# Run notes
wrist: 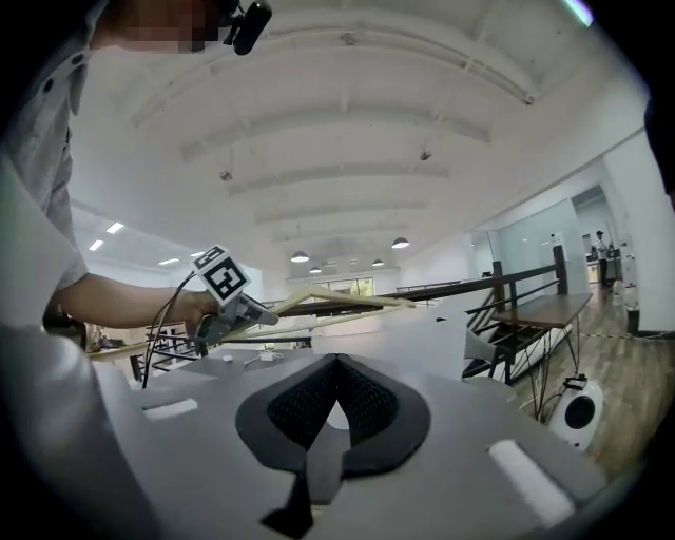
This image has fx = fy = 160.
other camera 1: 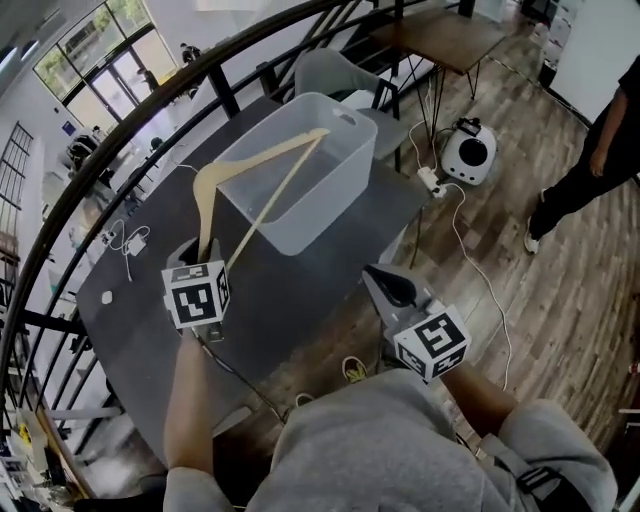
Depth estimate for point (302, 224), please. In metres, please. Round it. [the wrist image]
around 5.0 meters
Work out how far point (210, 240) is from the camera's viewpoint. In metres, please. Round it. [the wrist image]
around 2.9 meters
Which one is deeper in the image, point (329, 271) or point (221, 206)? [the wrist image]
point (329, 271)
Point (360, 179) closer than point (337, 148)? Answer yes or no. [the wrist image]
no
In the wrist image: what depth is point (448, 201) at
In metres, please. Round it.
around 3.7 meters
